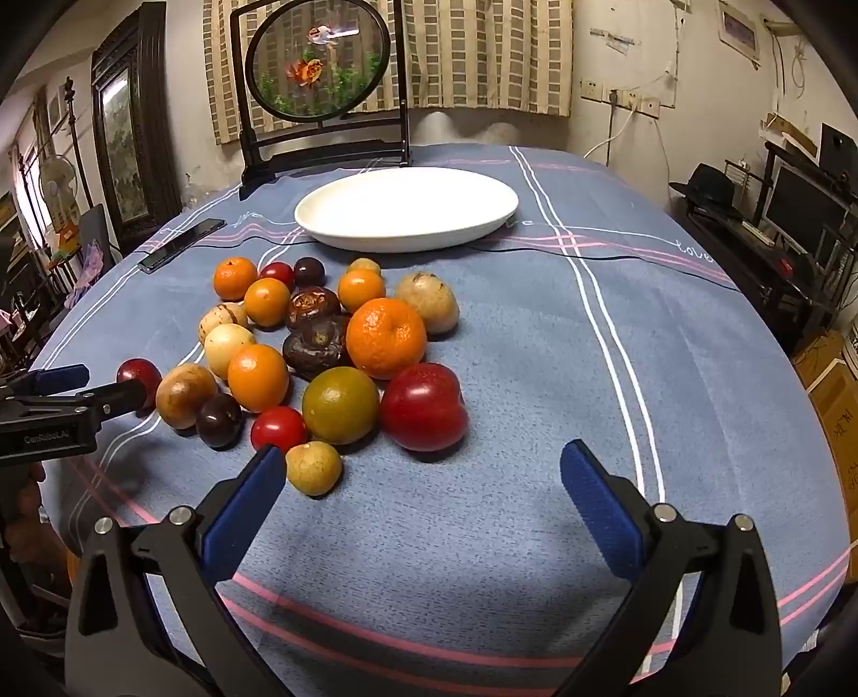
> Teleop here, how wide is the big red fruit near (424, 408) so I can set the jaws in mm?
around 38 millimetres
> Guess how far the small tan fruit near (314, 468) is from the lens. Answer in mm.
around 132 millimetres
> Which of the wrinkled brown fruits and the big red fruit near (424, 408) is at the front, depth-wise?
the big red fruit
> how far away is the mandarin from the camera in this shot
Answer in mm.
around 171 millimetres
